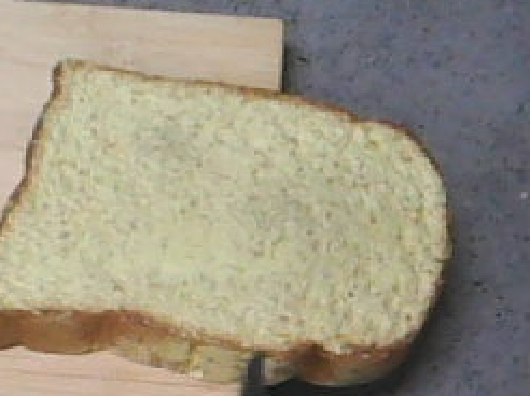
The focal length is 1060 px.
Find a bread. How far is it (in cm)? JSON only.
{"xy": [192, 227], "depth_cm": 33.4}
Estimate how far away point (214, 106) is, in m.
0.369
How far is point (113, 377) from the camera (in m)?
0.319
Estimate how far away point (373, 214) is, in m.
0.341
